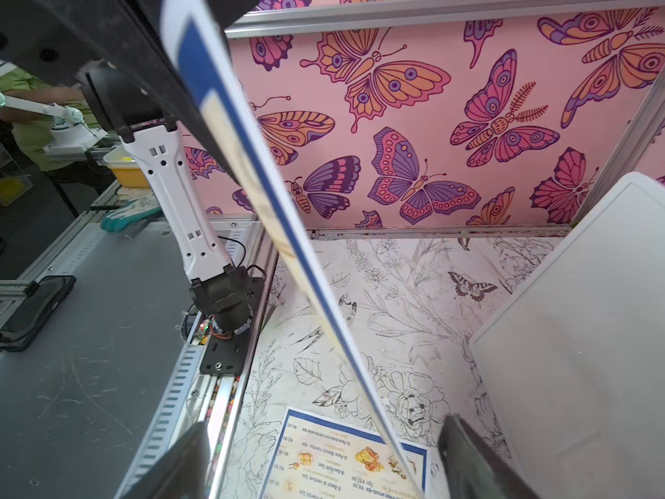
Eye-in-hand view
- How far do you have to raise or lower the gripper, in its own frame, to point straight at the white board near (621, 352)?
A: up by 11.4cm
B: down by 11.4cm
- B
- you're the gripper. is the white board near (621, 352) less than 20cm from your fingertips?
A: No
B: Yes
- A
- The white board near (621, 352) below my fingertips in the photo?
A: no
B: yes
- A
